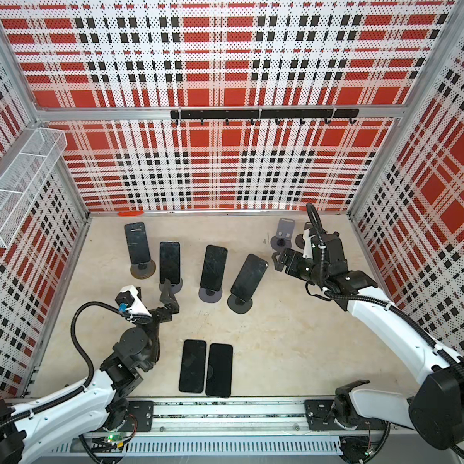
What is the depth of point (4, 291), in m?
0.791
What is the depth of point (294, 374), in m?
0.825
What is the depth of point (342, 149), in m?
1.046
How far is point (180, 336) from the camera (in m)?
0.895
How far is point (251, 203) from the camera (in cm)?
126.9
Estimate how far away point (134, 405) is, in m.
0.759
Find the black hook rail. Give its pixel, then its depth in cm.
(201, 115), 89.6 cm
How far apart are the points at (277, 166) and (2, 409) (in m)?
1.055
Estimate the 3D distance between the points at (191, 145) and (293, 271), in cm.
59.0
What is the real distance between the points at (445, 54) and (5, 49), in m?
1.193
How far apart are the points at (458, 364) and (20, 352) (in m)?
1.041
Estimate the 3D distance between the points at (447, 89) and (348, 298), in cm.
69.3
